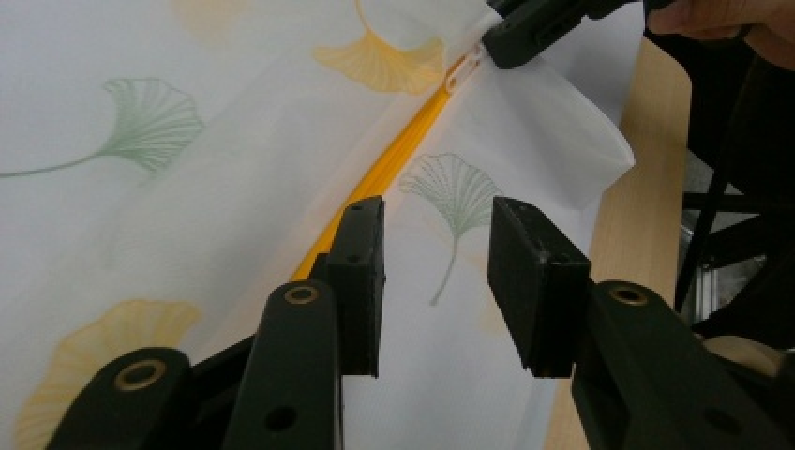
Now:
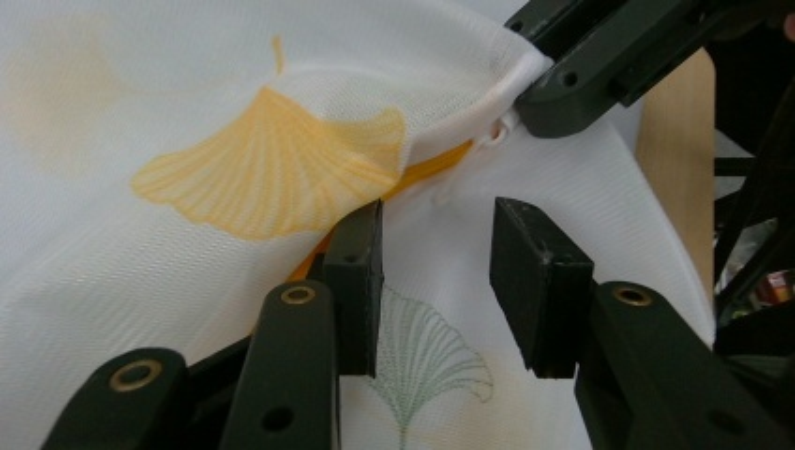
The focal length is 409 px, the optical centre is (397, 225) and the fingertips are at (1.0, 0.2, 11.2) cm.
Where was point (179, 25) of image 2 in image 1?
out of view
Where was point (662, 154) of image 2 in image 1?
[643, 139]
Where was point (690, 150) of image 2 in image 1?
[667, 140]
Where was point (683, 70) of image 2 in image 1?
[663, 76]
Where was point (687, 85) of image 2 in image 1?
[668, 91]
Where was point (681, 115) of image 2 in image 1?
[661, 114]
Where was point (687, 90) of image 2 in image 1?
[667, 96]
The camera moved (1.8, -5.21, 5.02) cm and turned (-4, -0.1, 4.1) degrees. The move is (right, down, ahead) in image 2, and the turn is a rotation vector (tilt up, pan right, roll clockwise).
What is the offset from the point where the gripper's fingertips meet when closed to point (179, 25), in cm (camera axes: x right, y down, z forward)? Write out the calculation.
In image 1: out of view, so can't triangulate
Depth by eye ≈ 13.8 cm
Right of the camera ≈ -7.5 cm
Down from the camera ≈ -6.8 cm
From the fingertips = (right, down, depth) - fingertips = (-7.5, -6.8, 13.8) - (1.0, 0.2, 11.2) = (-8.5, -7.0, 2.6) cm
If I closed now, would that point be between the fingertips? no
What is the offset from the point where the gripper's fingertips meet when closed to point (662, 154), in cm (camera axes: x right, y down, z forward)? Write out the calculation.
In image 1: (643, 139)
Lens distortion: small
Without the rotation = (643, 139) rotated by (4, 0.1, -4.1) degrees = (641, 91)
Disparity in y = 91 - 154 = -63 px
Pixels from centre = 91 - 225 = -134 px
Depth = (focal length × move down - pixels from centre × move ahead) / disparity = (409 × (-5.21) - (-134) × 5.02) / (-63) = (-2130.89 - (-672.68)) / (-63) = -1458.21 / (-63) = 23.1 cm
Right of the camera ≈ 15.1 cm
Down from the camera ≈ -4.1 cm
From the fingertips = (right, down, depth) - fingertips = (15.1, -4.1, 23.1) - (1.0, 0.2, 11.2) = (14.1, -4.3, 11.9) cm
If I closed now, would that point be between the fingertips? no
